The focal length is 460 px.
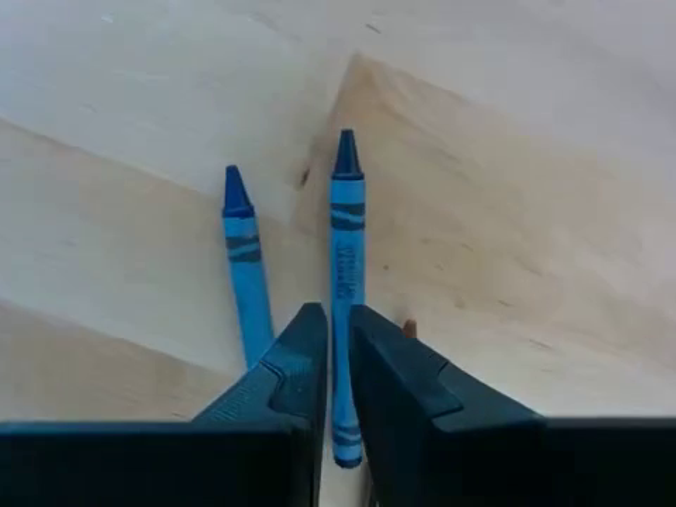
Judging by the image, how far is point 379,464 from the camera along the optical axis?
0.270 ft

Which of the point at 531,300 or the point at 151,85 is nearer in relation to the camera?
the point at 151,85

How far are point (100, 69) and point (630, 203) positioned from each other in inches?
5.30

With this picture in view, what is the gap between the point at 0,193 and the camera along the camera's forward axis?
0.11 meters

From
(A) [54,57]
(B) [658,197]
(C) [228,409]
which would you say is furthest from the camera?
(B) [658,197]

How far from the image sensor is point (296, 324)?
0.300 ft

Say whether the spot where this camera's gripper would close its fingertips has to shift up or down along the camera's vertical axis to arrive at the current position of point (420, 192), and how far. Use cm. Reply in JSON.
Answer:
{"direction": "up", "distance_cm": 3.4}

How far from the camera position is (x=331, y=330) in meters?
0.12

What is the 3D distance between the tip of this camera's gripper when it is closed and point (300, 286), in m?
0.02

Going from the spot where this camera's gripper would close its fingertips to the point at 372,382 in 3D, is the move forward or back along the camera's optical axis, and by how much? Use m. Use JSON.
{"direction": "back", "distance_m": 0.026}

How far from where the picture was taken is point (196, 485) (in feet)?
0.11

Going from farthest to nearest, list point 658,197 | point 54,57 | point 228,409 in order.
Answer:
point 658,197 → point 54,57 → point 228,409

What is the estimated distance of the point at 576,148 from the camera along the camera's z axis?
11.7cm

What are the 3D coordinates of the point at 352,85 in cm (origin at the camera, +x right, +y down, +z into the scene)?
(0.3, -4.0, 10.8)

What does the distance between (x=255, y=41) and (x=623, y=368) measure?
0.438 feet

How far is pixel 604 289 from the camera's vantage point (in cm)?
12.9

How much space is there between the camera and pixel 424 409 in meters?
0.06

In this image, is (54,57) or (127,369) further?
(127,369)

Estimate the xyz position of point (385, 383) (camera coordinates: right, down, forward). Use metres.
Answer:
(0.008, 0.022, 0.077)

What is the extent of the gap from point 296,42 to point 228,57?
1.6 centimetres

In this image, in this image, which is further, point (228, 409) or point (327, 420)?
point (327, 420)

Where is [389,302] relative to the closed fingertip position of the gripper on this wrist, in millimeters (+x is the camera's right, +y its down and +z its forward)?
(12, -5, 15)

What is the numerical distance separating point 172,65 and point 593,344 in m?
0.13

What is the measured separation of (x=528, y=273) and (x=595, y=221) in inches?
0.82

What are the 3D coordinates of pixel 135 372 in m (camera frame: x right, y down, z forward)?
(-0.057, 0.034, 0.125)

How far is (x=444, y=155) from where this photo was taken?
114 mm

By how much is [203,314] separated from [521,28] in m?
0.10
